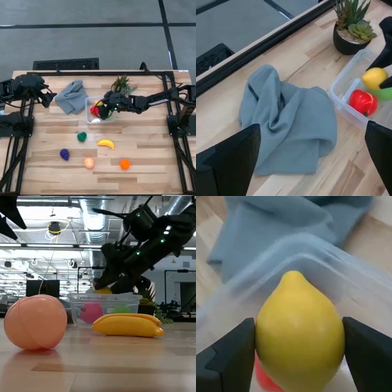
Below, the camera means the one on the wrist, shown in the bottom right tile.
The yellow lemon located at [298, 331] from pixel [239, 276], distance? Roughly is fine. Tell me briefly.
10cm

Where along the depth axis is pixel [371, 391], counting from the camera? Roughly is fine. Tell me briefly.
About 8cm.

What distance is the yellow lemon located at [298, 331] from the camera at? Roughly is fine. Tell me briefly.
It's 9cm away.

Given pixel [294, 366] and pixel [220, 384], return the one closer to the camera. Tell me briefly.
Going with pixel [220, 384].

